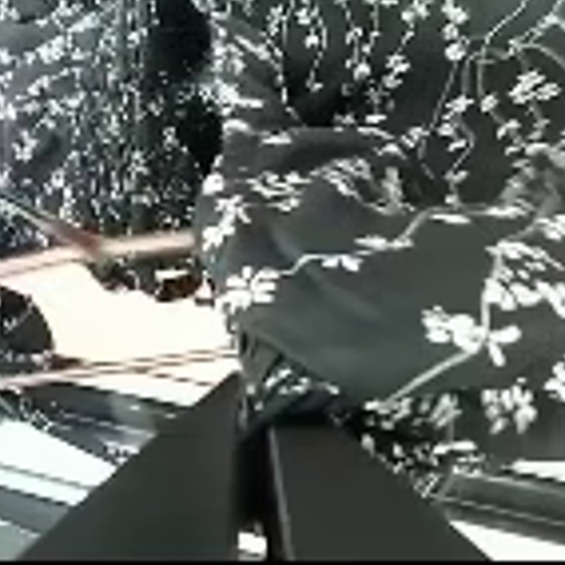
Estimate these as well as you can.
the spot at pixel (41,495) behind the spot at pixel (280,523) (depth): 40.3 centimeters
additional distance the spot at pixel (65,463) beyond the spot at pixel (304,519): 39.4 centimeters
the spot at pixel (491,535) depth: 42.3 centimeters
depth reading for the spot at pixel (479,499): 42.4 centimeters
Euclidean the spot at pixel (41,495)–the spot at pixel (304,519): 43.8 centimeters
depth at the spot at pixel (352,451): 13.7 centimeters
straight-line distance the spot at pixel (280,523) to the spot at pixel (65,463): 41.8 centimeters
